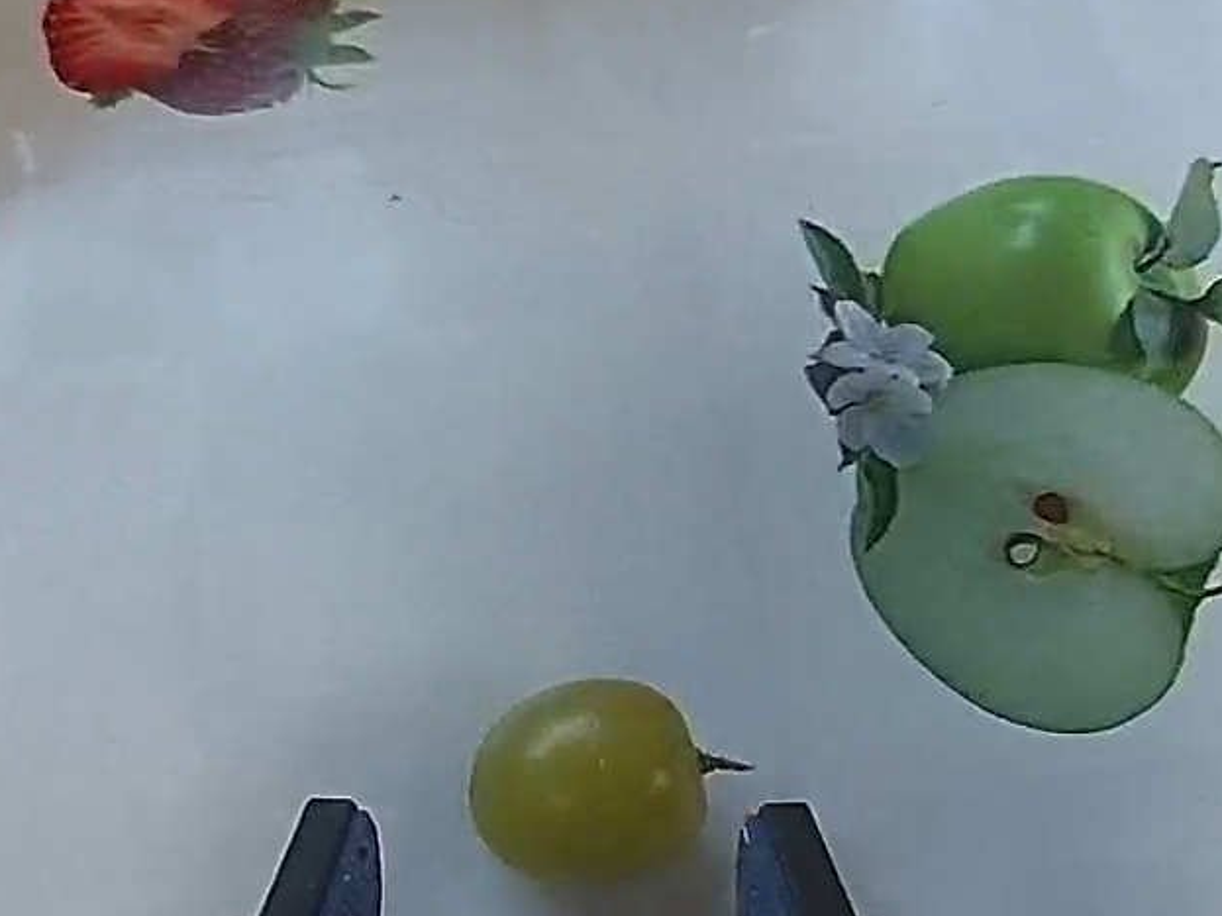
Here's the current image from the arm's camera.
Planning a pinch grasp on the green grape: how wide is it? Use inches. Don't use digits.
One inch.
What's the distance to the green grape from the camera position? Use inches. Don't use digits.
Five inches.
